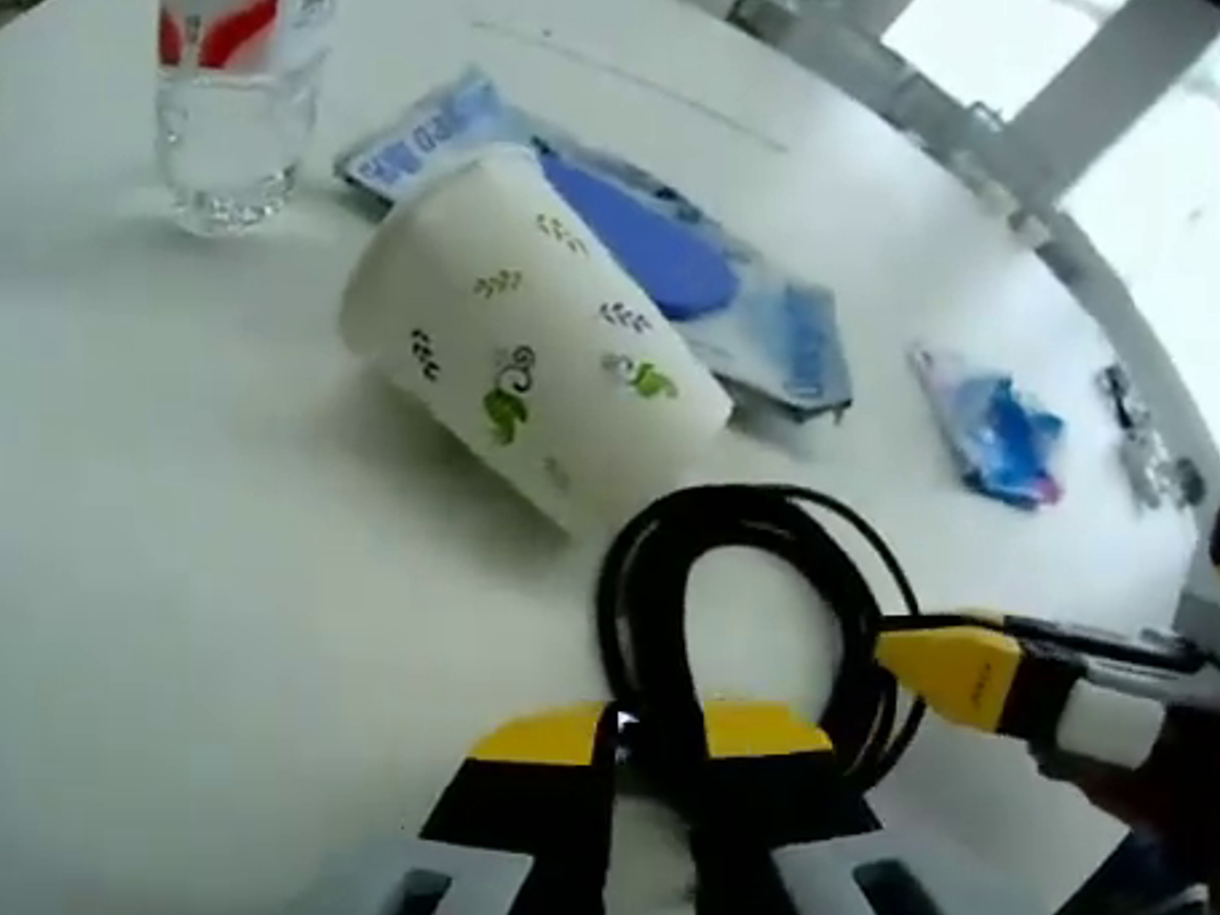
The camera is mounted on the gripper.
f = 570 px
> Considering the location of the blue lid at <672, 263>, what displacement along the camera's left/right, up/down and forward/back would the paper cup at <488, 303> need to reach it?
46 mm to the right, 52 mm up and 120 mm forward
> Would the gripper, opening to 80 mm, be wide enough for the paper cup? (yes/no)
yes
